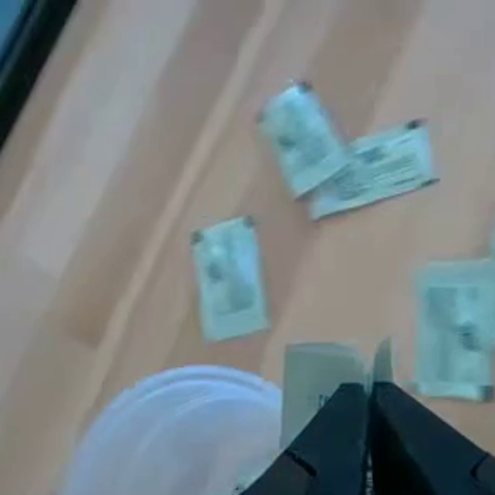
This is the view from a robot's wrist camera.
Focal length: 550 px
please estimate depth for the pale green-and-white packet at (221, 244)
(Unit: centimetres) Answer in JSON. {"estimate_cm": 29.1}
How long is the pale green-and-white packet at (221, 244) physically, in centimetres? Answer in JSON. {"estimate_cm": 6.1}
